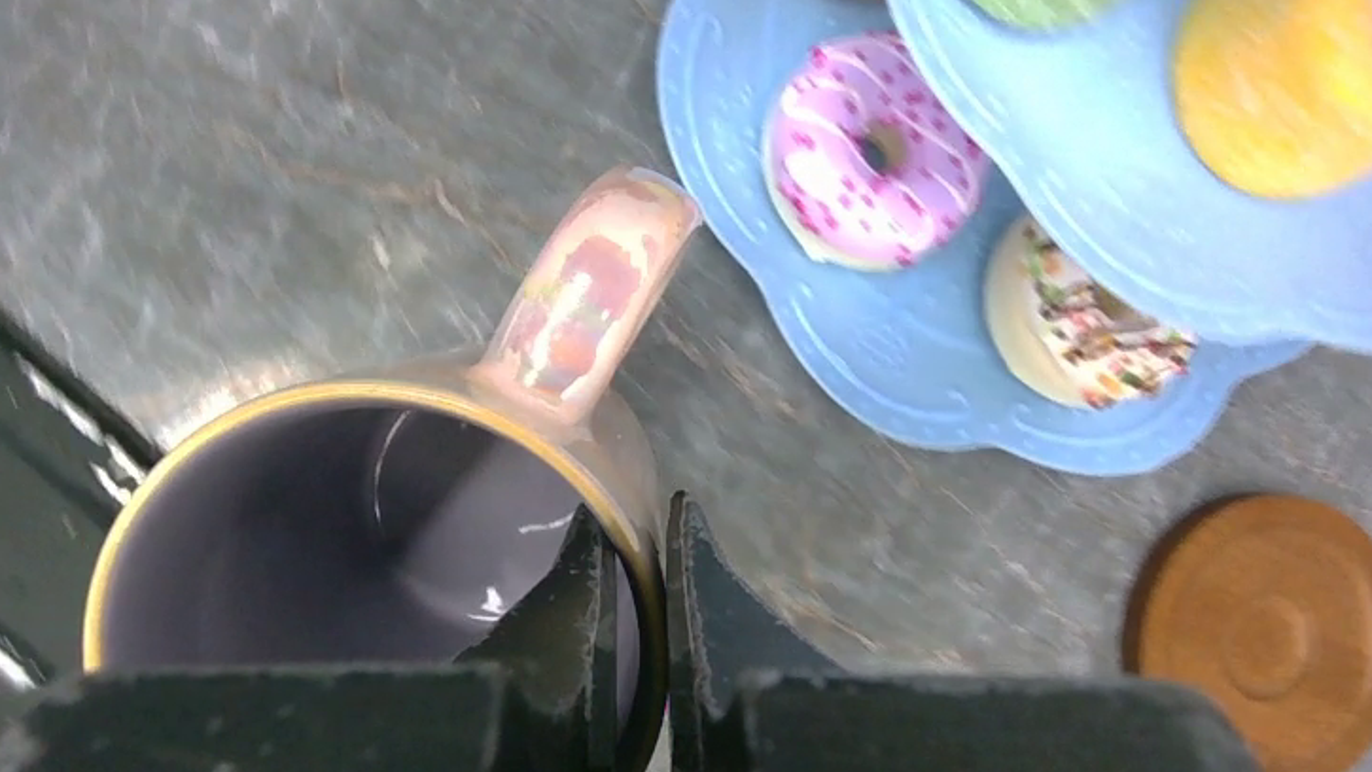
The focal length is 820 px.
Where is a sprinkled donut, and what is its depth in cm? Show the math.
Pixel: (875, 163)
Edges: (799, 71), (930, 250)
Size in pixels = √((930 − 799)² + (250 − 71)²) = 222 px
Actual size ≈ 6.4 cm
Distance = focal length × actual size ÷ size in pixels = 820 × 6.4 ÷ 222 = 23.6 cm
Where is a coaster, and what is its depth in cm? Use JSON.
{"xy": [1270, 627], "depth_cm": 29.3}
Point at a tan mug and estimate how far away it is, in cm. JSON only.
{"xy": [345, 523], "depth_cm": 17.0}
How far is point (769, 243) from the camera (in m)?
0.252
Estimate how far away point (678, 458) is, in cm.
26.2
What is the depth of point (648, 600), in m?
0.097
